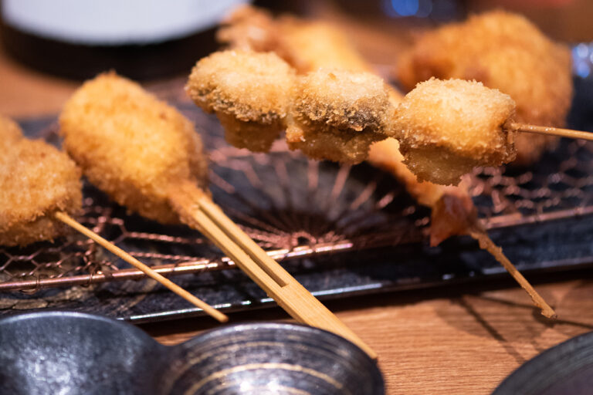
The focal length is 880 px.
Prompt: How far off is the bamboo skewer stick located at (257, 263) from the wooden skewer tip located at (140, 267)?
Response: I'd say 1.2 inches.

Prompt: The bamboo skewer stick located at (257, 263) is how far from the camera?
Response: Maybe 9.5 inches.

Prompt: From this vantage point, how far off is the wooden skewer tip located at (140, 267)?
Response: It's about 9.4 inches away.

